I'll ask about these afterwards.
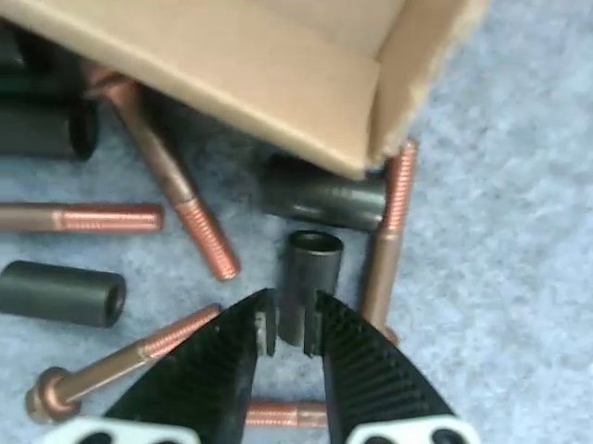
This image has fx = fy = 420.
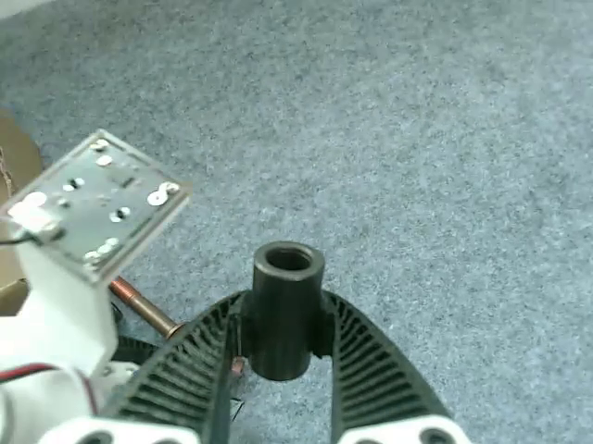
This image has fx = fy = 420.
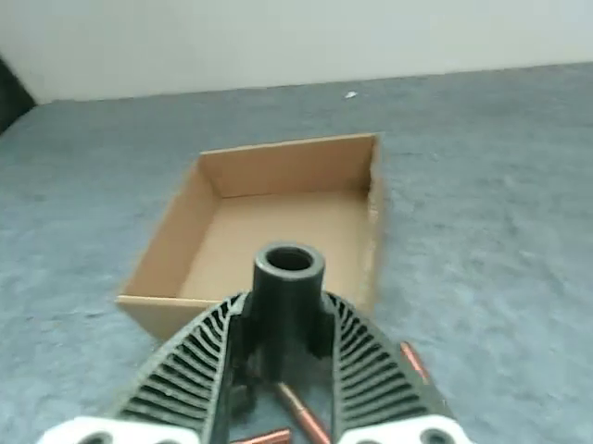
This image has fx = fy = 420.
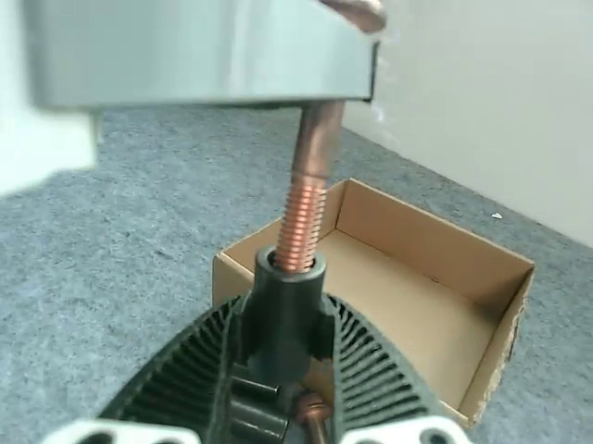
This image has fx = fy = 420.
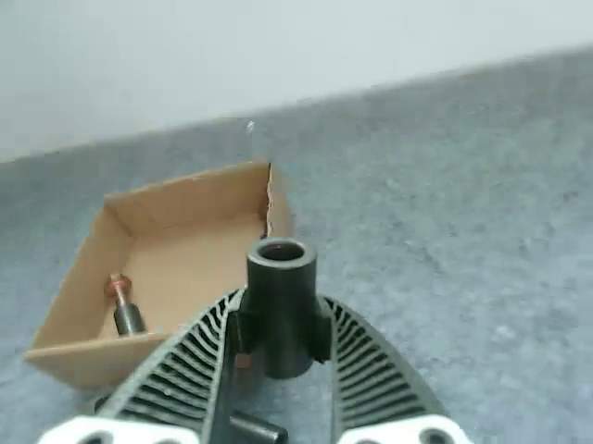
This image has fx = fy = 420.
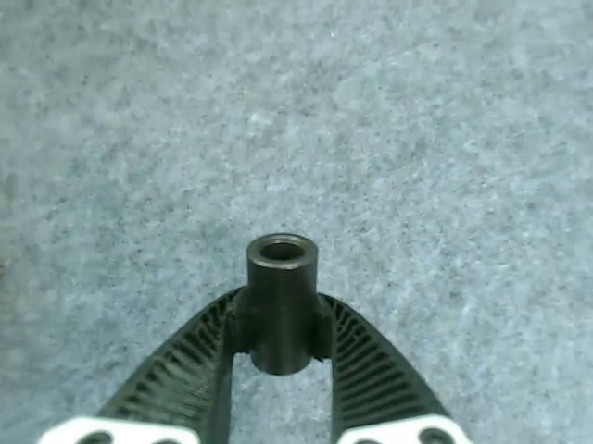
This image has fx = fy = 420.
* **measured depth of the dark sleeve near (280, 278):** 10.5 centimeters
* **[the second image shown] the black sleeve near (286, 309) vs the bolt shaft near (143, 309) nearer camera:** the black sleeve
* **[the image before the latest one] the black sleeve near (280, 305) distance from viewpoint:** 10.7 centimeters
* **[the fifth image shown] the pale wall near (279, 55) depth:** 44.8 centimeters
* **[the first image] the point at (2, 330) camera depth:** 15.0 centimeters
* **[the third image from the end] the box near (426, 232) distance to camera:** 31.6 centimeters
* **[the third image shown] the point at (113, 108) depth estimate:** 59.6 centimeters
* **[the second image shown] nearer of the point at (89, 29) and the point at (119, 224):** the point at (119, 224)
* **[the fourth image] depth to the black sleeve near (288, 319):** 10.8 centimeters
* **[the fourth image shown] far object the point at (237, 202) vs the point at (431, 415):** the point at (237, 202)
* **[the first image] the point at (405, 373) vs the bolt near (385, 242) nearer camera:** the point at (405, 373)
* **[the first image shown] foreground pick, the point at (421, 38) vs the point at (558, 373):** the point at (421, 38)
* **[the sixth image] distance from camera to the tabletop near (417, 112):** 16.2 centimeters
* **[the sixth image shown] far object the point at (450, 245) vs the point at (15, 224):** the point at (15, 224)
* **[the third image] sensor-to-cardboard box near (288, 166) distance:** 34.3 centimeters
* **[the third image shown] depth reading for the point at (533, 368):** 21.9 centimeters
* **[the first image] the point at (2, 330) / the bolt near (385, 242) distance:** 14.0 centimeters
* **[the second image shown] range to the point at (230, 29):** 35.5 centimeters
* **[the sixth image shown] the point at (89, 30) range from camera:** 19.2 centimeters
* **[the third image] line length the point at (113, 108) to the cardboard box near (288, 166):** 38.1 centimeters
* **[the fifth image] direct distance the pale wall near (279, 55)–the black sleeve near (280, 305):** 39.7 centimeters
